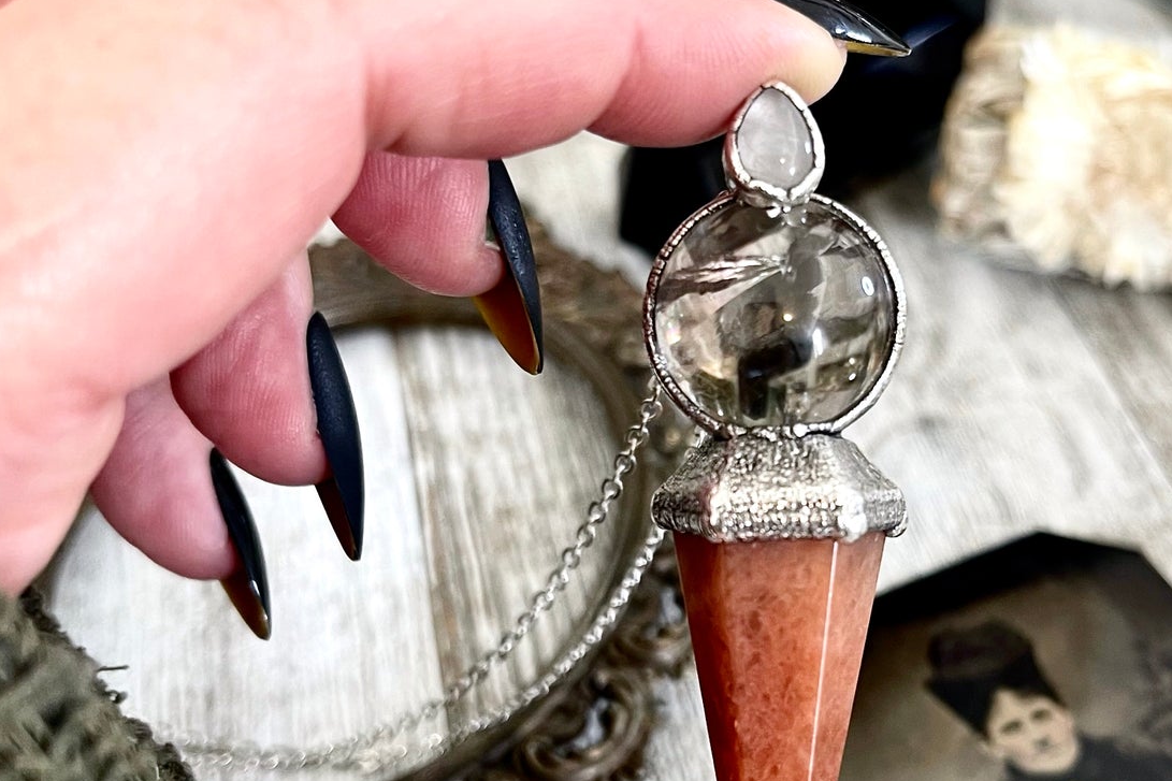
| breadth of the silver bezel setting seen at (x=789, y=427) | 0.021 metres |
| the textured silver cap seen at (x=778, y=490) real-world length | 0.019 metres |
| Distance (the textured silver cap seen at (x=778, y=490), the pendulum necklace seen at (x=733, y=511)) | 0.004 metres |
